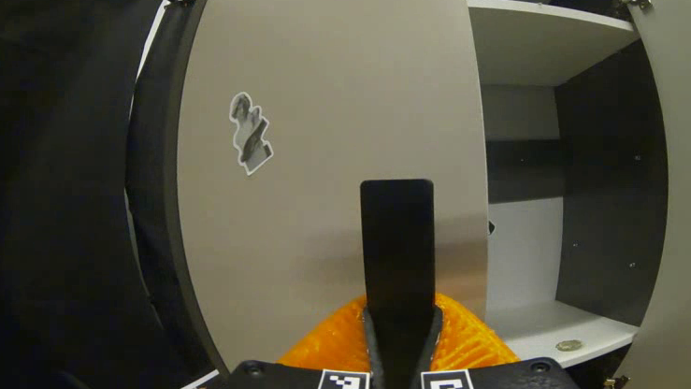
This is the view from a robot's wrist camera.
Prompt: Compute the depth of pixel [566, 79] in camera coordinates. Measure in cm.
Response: About 33.5 centimeters.

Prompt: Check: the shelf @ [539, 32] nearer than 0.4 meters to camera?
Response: Yes.

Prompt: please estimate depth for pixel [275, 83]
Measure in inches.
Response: Depth: 7.6 inches.

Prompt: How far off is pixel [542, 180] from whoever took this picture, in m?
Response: Approximately 0.421 meters.

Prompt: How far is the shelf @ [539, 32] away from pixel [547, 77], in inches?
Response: Around 6.7 inches, point to point.

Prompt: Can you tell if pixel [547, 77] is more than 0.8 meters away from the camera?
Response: No.

